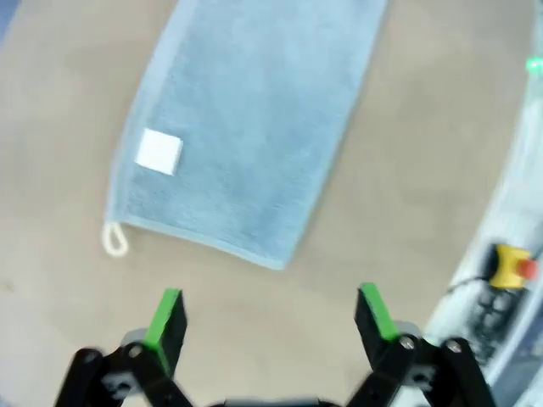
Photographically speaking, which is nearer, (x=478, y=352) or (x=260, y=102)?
(x=260, y=102)

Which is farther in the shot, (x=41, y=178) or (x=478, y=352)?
(x=478, y=352)

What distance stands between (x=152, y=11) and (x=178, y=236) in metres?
0.210

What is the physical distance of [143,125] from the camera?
0.246m

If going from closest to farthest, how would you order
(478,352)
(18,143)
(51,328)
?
(18,143)
(51,328)
(478,352)

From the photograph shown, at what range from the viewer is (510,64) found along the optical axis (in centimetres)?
27.4

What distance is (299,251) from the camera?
29.1cm

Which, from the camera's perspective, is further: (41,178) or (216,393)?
(216,393)

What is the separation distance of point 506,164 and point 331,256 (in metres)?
0.256

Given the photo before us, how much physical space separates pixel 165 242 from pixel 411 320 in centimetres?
29.4

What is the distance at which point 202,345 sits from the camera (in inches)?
11.92

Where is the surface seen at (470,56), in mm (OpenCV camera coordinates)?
(228, -175, 267)

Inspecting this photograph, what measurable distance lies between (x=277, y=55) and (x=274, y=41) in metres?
0.014

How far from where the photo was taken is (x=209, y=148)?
259 mm

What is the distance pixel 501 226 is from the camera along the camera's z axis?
0.492 meters

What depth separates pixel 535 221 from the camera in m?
0.509

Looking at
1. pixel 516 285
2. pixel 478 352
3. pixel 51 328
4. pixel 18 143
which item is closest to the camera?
pixel 18 143

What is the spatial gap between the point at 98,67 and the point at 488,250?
2.226 ft

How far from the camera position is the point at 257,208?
27.6 centimetres

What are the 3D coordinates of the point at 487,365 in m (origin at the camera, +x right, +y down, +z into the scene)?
(0.521, 0.374, 0.537)

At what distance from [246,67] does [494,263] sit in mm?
579

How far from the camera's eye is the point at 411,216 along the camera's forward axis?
0.980 feet

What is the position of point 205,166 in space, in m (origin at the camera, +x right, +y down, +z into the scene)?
(-0.056, -0.037, 0.262)
